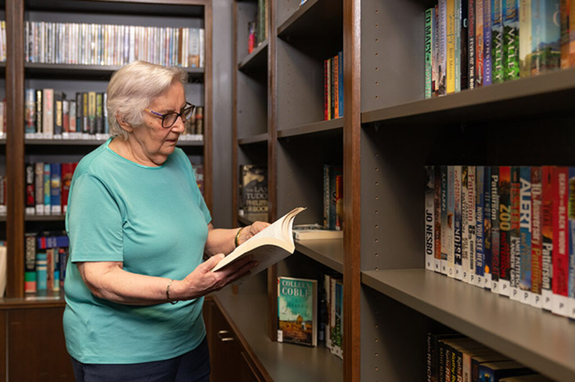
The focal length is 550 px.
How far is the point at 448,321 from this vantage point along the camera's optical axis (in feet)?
2.96

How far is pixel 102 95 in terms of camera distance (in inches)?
120

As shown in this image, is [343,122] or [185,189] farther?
[185,189]

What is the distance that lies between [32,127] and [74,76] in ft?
1.34

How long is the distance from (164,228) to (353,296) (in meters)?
0.62

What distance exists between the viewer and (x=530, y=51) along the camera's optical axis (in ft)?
3.05

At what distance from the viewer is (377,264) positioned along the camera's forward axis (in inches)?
50.1

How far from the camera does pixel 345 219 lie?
1296 millimetres

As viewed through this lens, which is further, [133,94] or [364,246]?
[133,94]

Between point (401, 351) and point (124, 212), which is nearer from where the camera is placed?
point (401, 351)

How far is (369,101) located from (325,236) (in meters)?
0.72

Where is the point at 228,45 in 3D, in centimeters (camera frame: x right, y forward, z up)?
(-34, 321, 84)

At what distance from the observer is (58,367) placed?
9.29 feet

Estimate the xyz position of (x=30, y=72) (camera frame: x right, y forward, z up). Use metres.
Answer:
(-1.41, 3.03, 0.65)

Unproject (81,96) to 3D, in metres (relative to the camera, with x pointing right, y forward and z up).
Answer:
(-1.12, 3.01, 0.51)

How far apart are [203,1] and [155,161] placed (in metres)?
1.65

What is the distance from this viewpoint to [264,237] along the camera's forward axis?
1.29 metres

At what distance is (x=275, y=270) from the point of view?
2.07 meters

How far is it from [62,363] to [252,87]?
68.3 inches

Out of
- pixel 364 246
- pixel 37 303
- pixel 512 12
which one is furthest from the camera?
pixel 37 303

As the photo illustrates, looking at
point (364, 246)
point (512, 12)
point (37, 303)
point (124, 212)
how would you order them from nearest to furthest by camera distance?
point (512, 12) → point (364, 246) → point (124, 212) → point (37, 303)

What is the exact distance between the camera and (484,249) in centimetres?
108

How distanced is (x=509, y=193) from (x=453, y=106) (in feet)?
0.75
